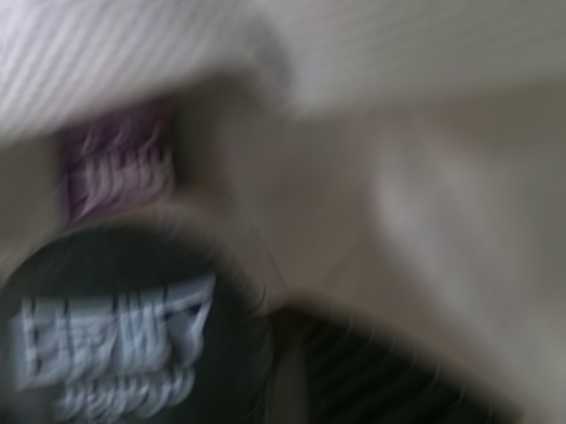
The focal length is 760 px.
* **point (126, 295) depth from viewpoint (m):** 0.093
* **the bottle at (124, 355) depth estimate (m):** 0.092
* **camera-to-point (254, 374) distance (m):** 0.096
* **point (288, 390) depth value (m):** 0.095
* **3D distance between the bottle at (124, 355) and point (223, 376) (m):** 0.013
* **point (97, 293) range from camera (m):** 0.093
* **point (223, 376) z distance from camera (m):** 0.094
